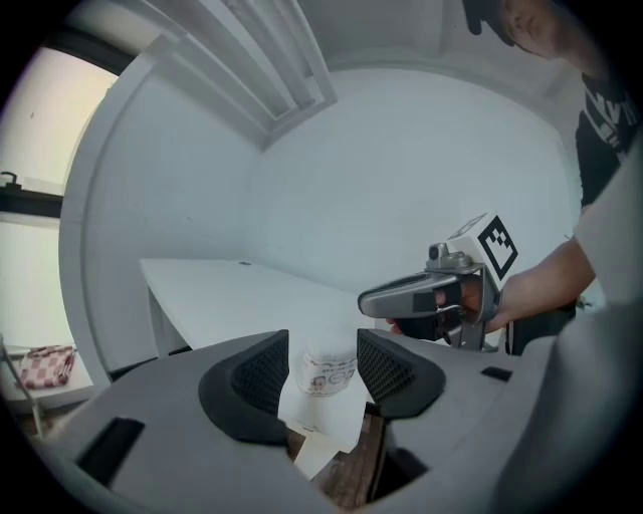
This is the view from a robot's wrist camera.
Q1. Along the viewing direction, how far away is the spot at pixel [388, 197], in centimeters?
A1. About 68.9 cm.

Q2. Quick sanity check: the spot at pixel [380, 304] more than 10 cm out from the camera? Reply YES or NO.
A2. YES.

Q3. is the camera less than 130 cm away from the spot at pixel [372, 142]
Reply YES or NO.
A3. YES.

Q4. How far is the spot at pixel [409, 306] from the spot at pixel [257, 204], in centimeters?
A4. About 107.9 cm.

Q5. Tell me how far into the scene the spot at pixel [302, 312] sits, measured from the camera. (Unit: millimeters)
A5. About 398 mm.

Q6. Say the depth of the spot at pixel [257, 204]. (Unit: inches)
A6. About 38.3 in.

